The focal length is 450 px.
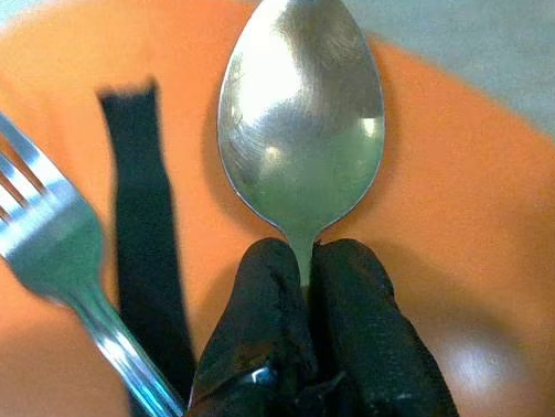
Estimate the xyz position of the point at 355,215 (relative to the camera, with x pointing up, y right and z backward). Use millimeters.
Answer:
(-2, 19, -112)

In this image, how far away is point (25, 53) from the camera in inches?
4.66

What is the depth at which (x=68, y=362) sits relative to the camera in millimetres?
101

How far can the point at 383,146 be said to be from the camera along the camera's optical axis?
4.47 inches

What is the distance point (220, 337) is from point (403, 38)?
10.1 centimetres

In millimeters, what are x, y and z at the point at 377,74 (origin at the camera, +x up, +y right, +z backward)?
(35, 26, -118)

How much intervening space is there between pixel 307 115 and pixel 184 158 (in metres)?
0.033

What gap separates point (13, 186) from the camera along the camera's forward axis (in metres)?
0.111

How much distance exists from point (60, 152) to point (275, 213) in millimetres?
58

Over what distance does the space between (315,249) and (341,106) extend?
36 millimetres

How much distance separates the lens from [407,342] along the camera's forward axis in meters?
0.066

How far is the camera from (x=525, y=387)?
0.094 metres

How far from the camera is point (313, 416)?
0.206ft

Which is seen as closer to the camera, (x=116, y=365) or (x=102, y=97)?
(x=116, y=365)

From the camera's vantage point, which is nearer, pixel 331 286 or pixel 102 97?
pixel 331 286

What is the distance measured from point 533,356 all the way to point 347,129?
0.066 metres

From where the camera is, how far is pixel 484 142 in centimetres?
11.3

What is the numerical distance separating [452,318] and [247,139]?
64 mm

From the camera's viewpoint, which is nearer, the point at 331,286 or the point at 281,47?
the point at 331,286

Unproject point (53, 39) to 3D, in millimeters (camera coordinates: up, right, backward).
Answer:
(45, -59, -119)

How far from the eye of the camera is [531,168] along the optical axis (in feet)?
0.364
